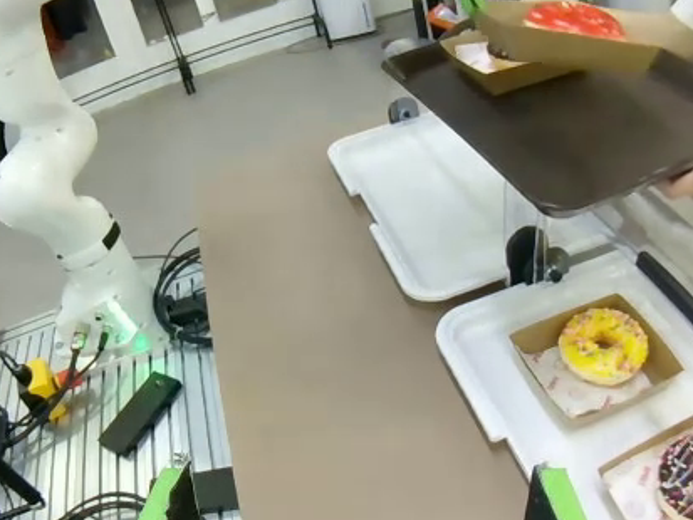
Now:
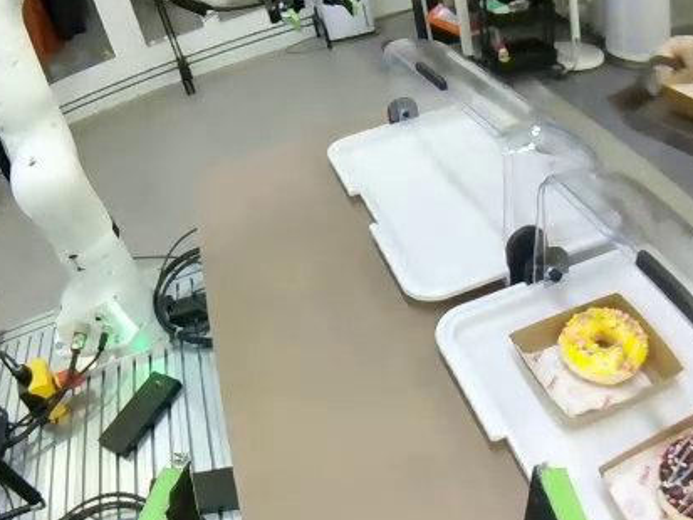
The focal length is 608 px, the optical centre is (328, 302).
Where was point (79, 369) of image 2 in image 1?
[79, 369]
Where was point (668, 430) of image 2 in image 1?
[668, 431]
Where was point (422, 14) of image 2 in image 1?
[422, 13]
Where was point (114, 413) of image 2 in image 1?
[114, 413]
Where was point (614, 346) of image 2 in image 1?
[615, 347]
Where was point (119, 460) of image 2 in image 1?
[119, 460]
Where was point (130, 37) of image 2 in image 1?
[130, 36]
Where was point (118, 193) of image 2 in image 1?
[118, 193]
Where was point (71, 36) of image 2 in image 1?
[71, 35]
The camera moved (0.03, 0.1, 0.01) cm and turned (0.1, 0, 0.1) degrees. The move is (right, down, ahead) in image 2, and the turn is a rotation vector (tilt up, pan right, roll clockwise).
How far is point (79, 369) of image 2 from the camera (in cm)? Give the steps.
Match in image 1: (79, 369)
Lens distortion: too large to triangulate
Estimated depth ≈ 96.8 cm
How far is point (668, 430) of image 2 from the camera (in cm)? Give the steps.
Match in image 1: (668, 431)
Lens distortion: too large to triangulate
Estimated depth ≈ 49.8 cm
